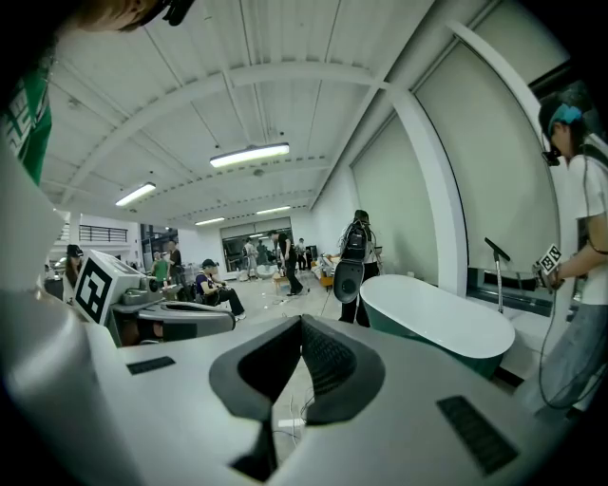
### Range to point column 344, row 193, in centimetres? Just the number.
280.2

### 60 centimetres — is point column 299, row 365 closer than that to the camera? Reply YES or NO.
NO

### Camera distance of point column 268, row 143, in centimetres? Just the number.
202.6

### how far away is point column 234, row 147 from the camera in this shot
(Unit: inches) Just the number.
74.9

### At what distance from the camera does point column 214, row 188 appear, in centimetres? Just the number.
305.7

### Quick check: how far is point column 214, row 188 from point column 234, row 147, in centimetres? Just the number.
159.5

